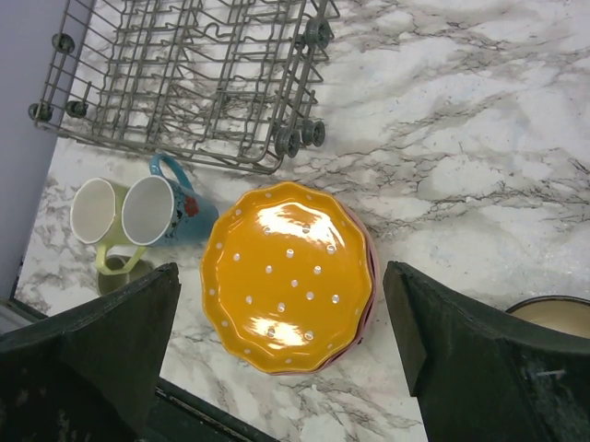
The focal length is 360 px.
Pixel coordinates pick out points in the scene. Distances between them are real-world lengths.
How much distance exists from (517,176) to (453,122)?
0.280 feet

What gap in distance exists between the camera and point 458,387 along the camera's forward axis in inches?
3.43

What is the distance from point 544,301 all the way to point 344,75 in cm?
32.5

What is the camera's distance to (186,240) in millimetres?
428

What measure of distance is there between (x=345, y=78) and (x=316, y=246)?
0.715ft

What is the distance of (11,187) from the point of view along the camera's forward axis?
67.9 centimetres

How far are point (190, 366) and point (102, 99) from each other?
1.593 ft

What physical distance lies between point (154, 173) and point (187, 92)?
0.611 feet

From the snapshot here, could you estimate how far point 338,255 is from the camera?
1.195 ft

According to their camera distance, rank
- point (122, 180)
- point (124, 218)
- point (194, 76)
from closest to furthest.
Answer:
point (124, 218)
point (194, 76)
point (122, 180)

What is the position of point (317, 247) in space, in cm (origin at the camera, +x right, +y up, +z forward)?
(2.0, -2.4, 37.5)

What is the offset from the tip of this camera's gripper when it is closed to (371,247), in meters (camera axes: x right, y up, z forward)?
(0.079, -0.004, 0.207)

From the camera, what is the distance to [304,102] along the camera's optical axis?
0.460 meters

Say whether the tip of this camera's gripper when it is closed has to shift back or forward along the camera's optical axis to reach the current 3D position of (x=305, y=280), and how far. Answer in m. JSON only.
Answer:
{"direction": "forward", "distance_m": 0.227}

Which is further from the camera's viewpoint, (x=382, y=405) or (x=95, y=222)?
(x=95, y=222)

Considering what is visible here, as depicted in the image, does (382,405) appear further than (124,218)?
No

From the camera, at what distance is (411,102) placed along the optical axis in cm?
40.6

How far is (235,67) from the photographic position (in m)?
0.520

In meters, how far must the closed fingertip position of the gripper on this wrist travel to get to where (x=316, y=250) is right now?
0.228

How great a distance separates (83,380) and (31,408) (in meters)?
0.015

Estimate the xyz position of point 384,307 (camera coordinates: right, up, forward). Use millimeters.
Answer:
(93, -89, 386)

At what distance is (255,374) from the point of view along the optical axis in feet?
1.440

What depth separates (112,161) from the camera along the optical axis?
60.9cm

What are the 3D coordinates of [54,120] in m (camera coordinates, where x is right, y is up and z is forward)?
(-0.403, 0.172, 0.592)

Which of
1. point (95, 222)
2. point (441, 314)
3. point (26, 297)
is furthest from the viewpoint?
point (26, 297)

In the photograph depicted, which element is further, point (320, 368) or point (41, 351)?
point (320, 368)

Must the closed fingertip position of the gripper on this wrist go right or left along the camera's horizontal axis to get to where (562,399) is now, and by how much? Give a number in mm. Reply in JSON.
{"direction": "right", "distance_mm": 47}
